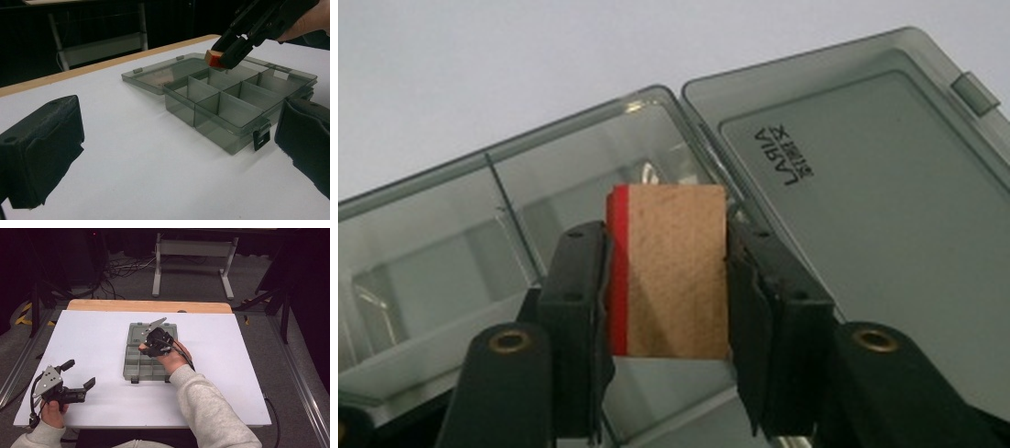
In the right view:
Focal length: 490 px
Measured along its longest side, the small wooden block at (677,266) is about 2.9 cm.
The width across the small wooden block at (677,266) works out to 1.9 cm.
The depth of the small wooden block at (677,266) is 8.4 cm.
